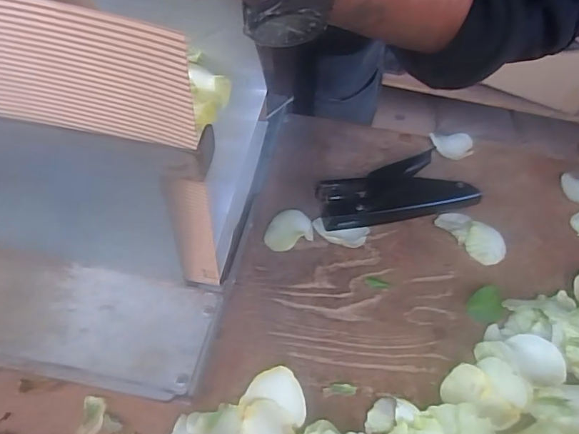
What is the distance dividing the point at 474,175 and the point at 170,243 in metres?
0.335

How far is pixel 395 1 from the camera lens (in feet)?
0.800

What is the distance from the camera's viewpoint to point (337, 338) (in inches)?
14.86

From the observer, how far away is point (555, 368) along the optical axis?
0.347 metres

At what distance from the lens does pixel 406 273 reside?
1.386ft

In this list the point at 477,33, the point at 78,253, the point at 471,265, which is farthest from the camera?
the point at 471,265

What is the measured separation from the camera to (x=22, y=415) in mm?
329

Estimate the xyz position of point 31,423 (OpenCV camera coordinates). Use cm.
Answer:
(-18.0, 14.5, 32.7)

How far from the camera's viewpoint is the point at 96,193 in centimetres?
30.4

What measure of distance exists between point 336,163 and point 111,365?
29.6cm

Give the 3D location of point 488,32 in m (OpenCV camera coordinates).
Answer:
(0.115, -0.106, 0.271)

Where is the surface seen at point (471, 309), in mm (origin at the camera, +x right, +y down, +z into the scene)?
(154, 78, 401)

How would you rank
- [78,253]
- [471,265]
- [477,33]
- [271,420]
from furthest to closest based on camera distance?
[471,265] → [78,253] → [271,420] → [477,33]

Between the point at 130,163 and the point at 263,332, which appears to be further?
the point at 263,332

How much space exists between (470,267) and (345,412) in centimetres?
18.0

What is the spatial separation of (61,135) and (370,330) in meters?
0.269

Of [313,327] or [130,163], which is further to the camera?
[313,327]

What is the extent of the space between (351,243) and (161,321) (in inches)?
6.86

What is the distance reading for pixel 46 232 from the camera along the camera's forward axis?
1.154ft

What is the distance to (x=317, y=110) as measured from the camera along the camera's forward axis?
53.5 cm

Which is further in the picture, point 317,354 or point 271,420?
point 317,354

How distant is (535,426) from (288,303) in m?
0.196

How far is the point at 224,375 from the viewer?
13.92 inches
